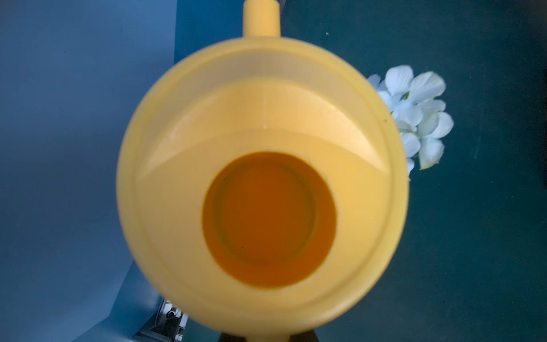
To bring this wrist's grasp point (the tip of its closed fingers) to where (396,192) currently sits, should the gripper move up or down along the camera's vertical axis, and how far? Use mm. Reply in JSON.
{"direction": "up", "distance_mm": 47}

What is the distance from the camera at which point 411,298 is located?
0.767ft

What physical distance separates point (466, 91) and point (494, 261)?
0.228m

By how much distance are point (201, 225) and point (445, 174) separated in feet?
1.099

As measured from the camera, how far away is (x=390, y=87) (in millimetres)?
135

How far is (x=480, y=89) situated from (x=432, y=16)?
138 millimetres

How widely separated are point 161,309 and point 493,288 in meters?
0.411

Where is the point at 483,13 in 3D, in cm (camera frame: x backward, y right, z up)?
(-32.1, 35.5, 26.2)

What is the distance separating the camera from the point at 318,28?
0.312 meters

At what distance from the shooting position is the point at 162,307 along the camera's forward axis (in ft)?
0.766

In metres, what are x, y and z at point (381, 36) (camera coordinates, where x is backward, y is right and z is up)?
(-0.309, 0.180, 0.218)

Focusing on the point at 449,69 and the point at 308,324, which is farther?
the point at 449,69

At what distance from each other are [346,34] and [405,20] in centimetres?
10.2

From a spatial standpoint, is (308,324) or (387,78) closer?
(308,324)

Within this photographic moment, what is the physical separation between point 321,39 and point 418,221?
291 millimetres

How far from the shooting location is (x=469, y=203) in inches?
10.10

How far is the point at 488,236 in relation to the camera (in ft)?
0.814

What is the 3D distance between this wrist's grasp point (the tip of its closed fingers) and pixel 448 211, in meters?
0.286

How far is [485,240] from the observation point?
247mm

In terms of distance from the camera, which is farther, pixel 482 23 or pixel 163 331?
pixel 482 23

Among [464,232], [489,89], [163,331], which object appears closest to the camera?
[163,331]

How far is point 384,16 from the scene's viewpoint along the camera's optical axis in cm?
31.7

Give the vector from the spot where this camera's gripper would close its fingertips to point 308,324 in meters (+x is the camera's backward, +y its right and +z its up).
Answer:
(0.038, 0.011, 0.010)

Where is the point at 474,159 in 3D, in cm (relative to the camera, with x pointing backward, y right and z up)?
(-26.8, 28.7, 2.8)

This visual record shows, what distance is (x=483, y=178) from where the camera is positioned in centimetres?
26.3

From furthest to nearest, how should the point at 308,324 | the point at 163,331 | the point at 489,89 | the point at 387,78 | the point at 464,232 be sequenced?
the point at 489,89
the point at 464,232
the point at 163,331
the point at 387,78
the point at 308,324

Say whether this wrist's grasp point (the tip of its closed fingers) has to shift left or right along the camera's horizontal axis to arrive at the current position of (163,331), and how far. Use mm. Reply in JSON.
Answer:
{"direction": "left", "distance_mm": 127}
